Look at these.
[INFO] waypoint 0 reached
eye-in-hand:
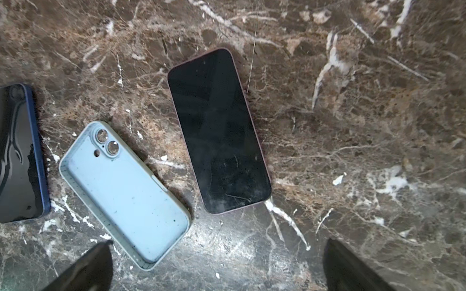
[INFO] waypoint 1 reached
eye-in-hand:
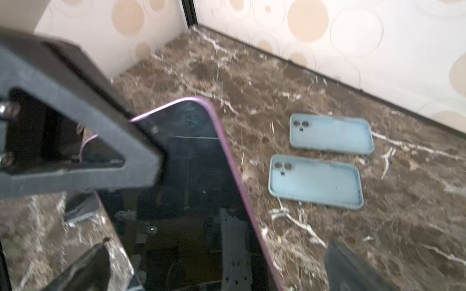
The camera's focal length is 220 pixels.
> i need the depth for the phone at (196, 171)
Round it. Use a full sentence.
The camera sees the phone at (196, 171) at a depth of 0.10 meters.
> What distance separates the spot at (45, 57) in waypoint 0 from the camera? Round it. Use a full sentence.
The image puts the spot at (45, 57) in waypoint 0 at a depth of 0.24 meters.
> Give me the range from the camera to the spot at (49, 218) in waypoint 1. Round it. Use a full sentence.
The depth of the spot at (49, 218) in waypoint 1 is 0.41 meters.
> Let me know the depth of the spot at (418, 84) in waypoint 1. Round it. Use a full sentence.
The range from the camera to the spot at (418, 84) in waypoint 1 is 0.46 meters.
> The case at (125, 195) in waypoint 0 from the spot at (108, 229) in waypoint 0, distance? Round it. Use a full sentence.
The actual distance between the case at (125, 195) in waypoint 0 and the spot at (108, 229) in waypoint 0 is close to 0.04 meters.
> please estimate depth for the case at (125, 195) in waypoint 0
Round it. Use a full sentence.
Relative to the camera, the case at (125, 195) in waypoint 0 sits at a depth of 0.23 meters.
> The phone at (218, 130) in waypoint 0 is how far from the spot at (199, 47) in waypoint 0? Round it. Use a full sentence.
The spot at (199, 47) in waypoint 0 and the phone at (218, 130) in waypoint 0 sit about 0.08 meters from each other.
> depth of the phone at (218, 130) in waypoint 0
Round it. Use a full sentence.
Seen from the camera, the phone at (218, 130) in waypoint 0 lies at a depth of 0.22 meters.
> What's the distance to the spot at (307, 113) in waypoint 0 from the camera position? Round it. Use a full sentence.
The spot at (307, 113) in waypoint 0 lies at roughly 0.22 meters from the camera.
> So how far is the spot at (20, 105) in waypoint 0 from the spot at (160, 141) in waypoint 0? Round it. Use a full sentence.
The real-world distance between the spot at (20, 105) in waypoint 0 and the spot at (160, 141) in waypoint 0 is approximately 0.17 meters.
